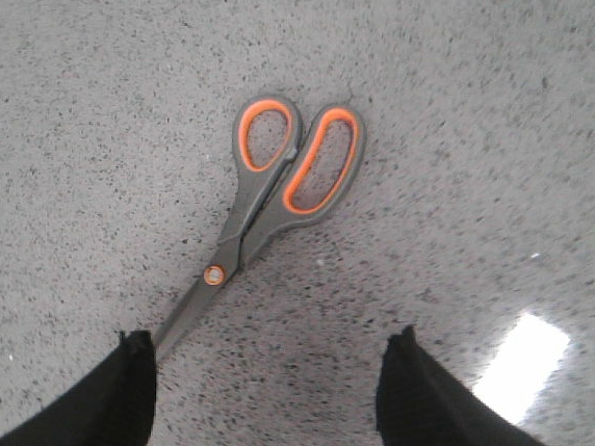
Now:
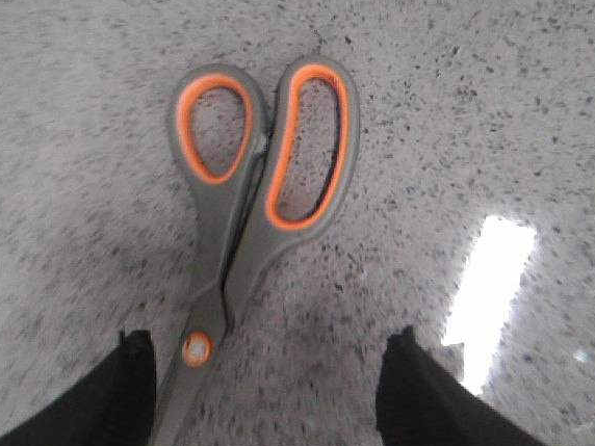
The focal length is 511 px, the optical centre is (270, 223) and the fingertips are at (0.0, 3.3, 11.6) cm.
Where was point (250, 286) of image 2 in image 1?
[259, 243]
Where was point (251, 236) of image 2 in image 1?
[269, 211]
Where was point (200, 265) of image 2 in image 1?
[230, 222]
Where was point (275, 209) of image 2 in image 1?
[290, 199]
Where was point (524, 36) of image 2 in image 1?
[493, 126]
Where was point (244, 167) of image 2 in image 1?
[276, 166]
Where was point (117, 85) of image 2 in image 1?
[207, 93]
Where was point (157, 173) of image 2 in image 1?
[218, 157]
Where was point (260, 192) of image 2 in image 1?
[282, 185]
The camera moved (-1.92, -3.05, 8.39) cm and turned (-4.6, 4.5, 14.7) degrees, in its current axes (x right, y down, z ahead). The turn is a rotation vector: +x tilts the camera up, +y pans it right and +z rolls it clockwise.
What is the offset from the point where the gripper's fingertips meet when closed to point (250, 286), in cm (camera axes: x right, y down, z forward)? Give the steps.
Same point in image 1: (259, 243)
Lens distortion: small
Corrected for the turn = (259, 243) rotated by (4.6, -4.5, -14.7) degrees = (219, 210)
Parallax in y = 210 − 286 = -76 px
Pixels from centre = 210 − 223 = -13 px
Depth = (focal length × move down − pixels from centre × move ahead) / parallax = (511 × (-3.05) − (-13) × 8.39) / (-76) = (-1558.55 − (-109.07)) / (-76) = -1449.48 / (-76) = 19.1 cm
Right of the camera = (x − centre x) × depth / focal length = (250 − 270) × 19.1 / 511 = -0.7 cm
Down from the camera = (y − centre y) × depth / focal length = (286 − 223) × 19.1 / 511 = 2.4 cm
Offset = (right, down, depth) − fingertips = (-0.7, 2.4, 19.1) − (0.0, 3.3, 11.6) = (-0.7, -0.9, 7.5) cm
Between the fingers? no
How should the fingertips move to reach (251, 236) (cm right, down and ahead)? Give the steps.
Same point in image 1: (269, 211)
Lens distortion: small
Corrected for the turn = (269, 211) rotated by (4.6, -4.5, -14.7) degrees = (221, 176)
Parallax in y = 176 − 236 = -60 px
Pixels from centre = 176 − 223 = -47 px
Depth = (focal length × move down − pixels from centre × move ahead) / parallax = (511 × (-3.05) − (-47) × 8.39) / (-60) = (-1558.55 − (-394.33)) / (-60) = -1164.22 / (-60) = 19.4 cm
Right of the camera = (x − centre x) × depth / focal length = (251 − 270) × 19.4 / 511 = -0.7 cm
Down from the camera = (y − centre y) × depth / focal length = (236 − 223) × 19.4 / 511 = 0.5 cm
Offset = (right, down, depth) − fingertips = (-0.7, 0.5, 19.4) − (0.0, 3.3, 11.6) = (-0.7, -2.8, 7.8) cm
Between the fingers? no
